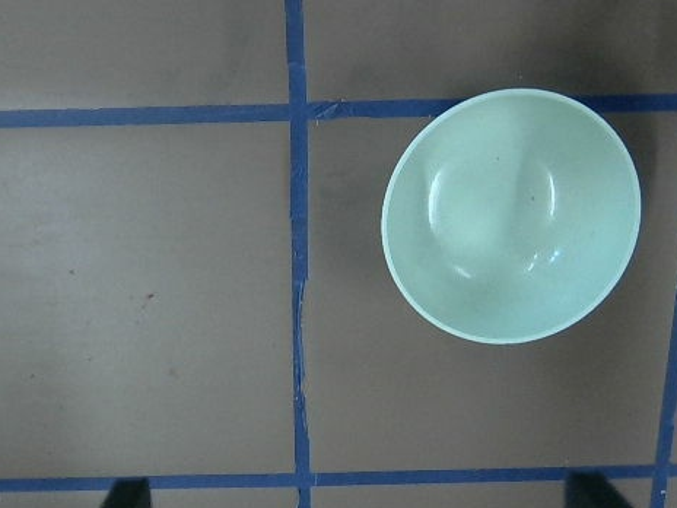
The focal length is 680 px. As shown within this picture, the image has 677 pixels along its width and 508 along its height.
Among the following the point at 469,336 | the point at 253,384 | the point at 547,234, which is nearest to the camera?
the point at 469,336

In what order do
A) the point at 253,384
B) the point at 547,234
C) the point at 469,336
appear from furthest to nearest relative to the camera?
the point at 253,384
the point at 547,234
the point at 469,336

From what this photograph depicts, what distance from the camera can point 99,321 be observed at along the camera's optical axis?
0.42 m

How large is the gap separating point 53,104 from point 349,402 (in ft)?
0.85

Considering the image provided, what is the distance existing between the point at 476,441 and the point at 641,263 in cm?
15.5

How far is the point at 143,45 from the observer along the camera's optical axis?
38.2 centimetres

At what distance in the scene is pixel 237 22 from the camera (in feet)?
1.25

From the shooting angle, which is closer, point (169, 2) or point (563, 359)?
point (169, 2)

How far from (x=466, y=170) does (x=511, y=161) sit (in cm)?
2.7

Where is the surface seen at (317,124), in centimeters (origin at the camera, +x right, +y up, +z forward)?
(-1.3, 7.6, 39.9)

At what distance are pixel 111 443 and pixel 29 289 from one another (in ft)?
0.38

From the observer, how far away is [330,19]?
384 mm

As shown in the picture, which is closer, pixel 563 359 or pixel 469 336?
pixel 469 336

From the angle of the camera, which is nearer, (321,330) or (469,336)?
(469,336)

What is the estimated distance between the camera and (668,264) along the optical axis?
0.43m

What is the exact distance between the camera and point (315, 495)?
461 millimetres

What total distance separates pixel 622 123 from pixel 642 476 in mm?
238

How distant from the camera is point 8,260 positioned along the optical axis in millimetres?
410

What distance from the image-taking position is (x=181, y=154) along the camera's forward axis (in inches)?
15.69

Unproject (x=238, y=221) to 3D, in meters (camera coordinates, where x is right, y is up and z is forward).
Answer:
(-0.061, 0.020, 0.411)

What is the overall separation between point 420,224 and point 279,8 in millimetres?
148

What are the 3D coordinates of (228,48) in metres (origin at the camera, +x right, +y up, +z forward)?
(-0.063, 0.118, 0.385)

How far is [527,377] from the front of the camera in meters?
0.45
